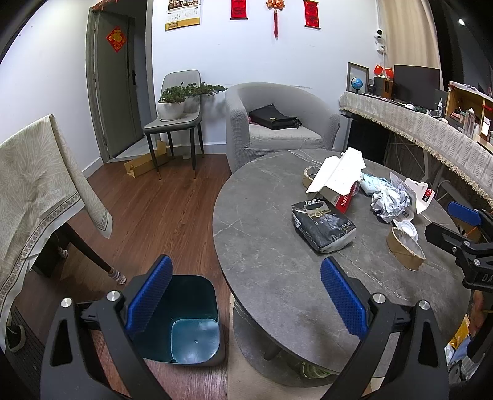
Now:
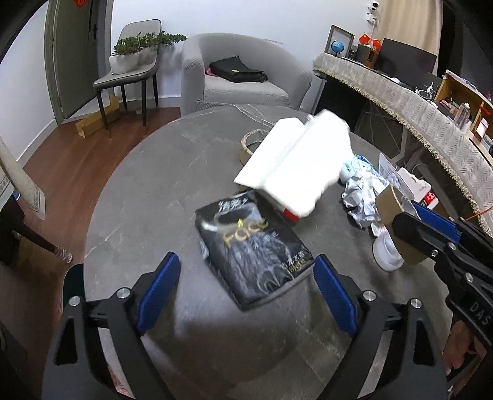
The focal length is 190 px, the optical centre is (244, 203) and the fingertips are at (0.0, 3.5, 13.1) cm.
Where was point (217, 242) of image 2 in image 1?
[306, 217]
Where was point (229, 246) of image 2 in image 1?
[312, 219]
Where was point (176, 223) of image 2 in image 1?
[275, 217]
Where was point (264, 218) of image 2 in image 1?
[328, 208]
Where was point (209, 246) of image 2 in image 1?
[301, 220]
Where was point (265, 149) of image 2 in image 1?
[322, 174]
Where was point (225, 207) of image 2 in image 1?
[309, 202]
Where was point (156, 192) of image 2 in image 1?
[257, 202]
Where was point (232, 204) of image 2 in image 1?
[312, 201]
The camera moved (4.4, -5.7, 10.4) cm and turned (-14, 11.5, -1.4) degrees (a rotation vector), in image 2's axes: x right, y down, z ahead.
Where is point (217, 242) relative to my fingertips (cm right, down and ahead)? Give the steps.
Same point in image 1: (306, 217)
Lens distortion: small
With the camera's turn undone = (306, 217) rotated by (14, -11.5, 1.4) degrees = (266, 171)
Parallax in y = 171 − 242 = -71 px
Pixels from centre = 171 − 203 = -32 px
Depth = (focal length × move down − pixels from centre × move ahead) / parallax = (190 × (-5.7) − (-32) × 10.4) / (-71) = (-1083 − (-332.8)) / (-71) = -750.2 / (-71) = 10.6 cm
Right of the camera = (x − centre x) × depth / focal length = (217 − 244) × 10.6 / 190 = -1.5 cm
Down from the camera = (y − centre y) × depth / focal length = (242 − 203) × 10.6 / 190 = 2.2 cm
From the fingertips = (right, down, depth) − fingertips = (-1.5, 2.2, 10.6) − (0.0, 3.5, 13.1) = (-1.5, -1.3, -2.5) cm
Would closing now pinch that exact spot? no
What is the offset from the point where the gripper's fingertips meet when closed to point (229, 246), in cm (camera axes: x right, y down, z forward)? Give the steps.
Same point in image 1: (312, 219)
Lens distortion: small
With the camera's turn undone = (312, 219) rotated by (14, -11.5, 1.4) degrees = (272, 174)
Parallax in y = 174 − 246 = -72 px
Pixels from centre = 174 − 203 = -29 px
Depth = (focal length × move down − pixels from centre × move ahead) / parallax = (190 × (-5.7) − (-29) × 10.4) / (-72) = (-1083 − (-301.6)) / (-72) = -781.4 / (-72) = 10.9 cm
Right of the camera = (x − centre x) × depth / focal length = (229 − 244) × 10.9 / 190 = -0.9 cm
Down from the camera = (y − centre y) × depth / focal length = (246 − 203) × 10.9 / 190 = 2.5 cm
From the fingertips = (right, down, depth) − fingertips = (-0.9, 2.5, 10.9) − (0.0, 3.5, 13.1) = (-0.9, -1.0, -2.2) cm
Would closing now pinch that exact spot? maybe
